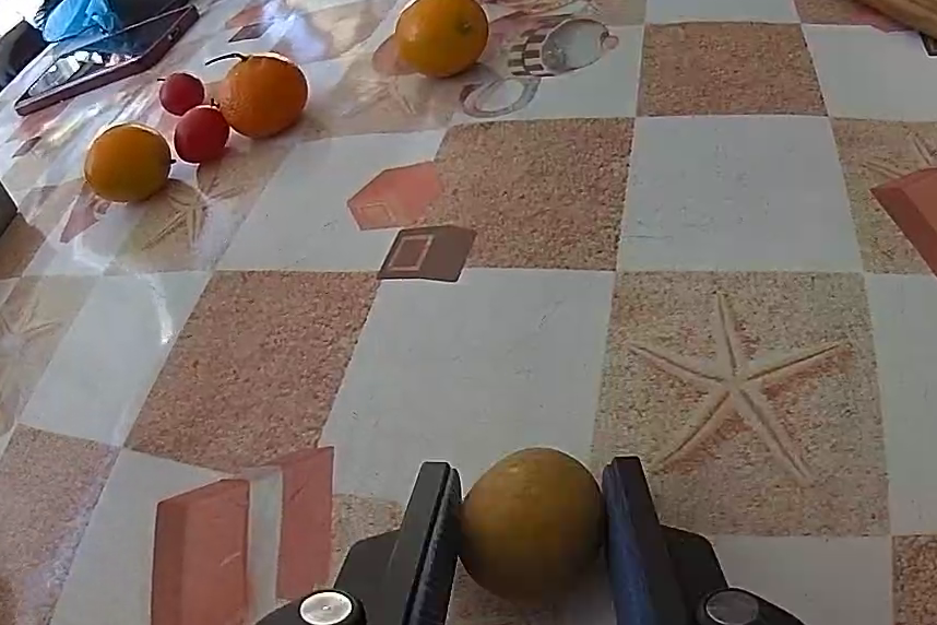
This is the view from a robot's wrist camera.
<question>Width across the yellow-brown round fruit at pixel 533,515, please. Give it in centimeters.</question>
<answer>It measures about 2 cm.</answer>
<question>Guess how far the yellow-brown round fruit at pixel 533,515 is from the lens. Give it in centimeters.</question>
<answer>Its depth is about 10 cm.</answer>
